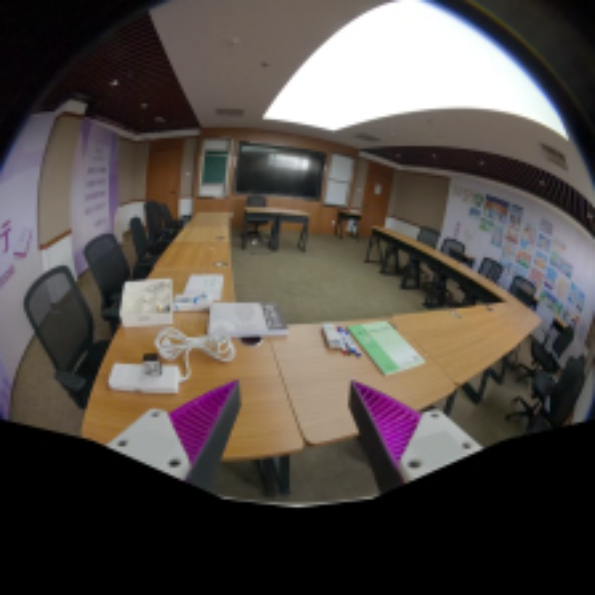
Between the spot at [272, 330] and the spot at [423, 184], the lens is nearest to the spot at [272, 330].
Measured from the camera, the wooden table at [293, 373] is 0.66 meters away.
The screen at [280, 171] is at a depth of 5.26 meters.
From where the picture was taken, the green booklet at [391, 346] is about 0.82 meters away.
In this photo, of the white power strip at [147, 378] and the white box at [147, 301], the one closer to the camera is the white power strip.
